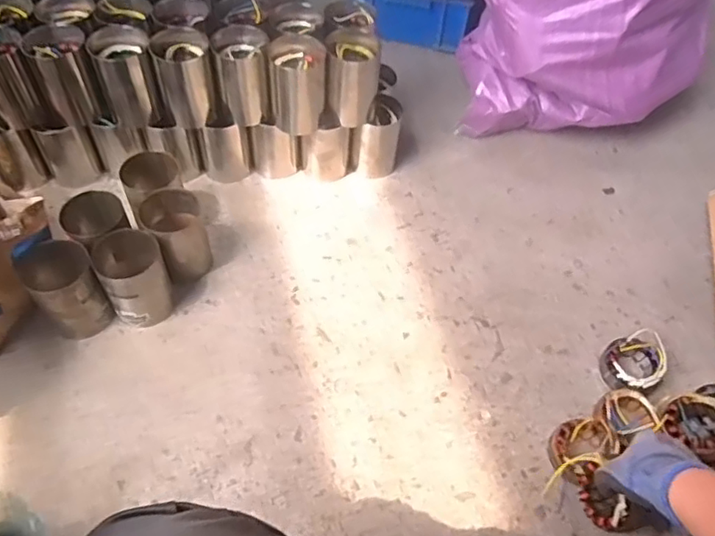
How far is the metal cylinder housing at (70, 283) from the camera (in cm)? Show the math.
Edge pixels: (39, 243), (95, 334)
Actual span ≈ 15.7 cm
Span in pixels = √((95 − 39)² + (334 − 243)²) = 107 px
Focal length ≈ 590 px
Distance from the camera = focal length × actual span / span in pixels = 590 × 15.7 / 107 = 86.6 cm
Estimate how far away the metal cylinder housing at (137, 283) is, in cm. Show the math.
Edge pixels: (118, 229), (151, 326)
Actual span ≈ 15.5 cm
Span in pixels = √((151 − 118)² + (326 − 229)²) = 102 px
Distance from the camera = focal length × actual span / span in pixels = 590 × 15.5 / 102 = 89.7 cm
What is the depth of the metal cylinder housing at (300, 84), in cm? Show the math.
Edge pixels: (297, 34), (297, 136)
Actual span ≈ 17.2 cm
Span in pixels = 136 − 34 = 102 px
Distance from the camera = focal length × actual span / span in pixels = 590 × 17.2 / 102 = 99.5 cm
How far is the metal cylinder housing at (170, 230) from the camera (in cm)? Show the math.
Edge pixels: (162, 189), (189, 281)
Actual span ≈ 15.2 cm
Span in pixels = √((189 − 162)² + (281 − 189)²) = 96 px
Distance from the camera = focal length × actual span / span in pixels = 590 × 15.2 / 96 = 93.4 cm
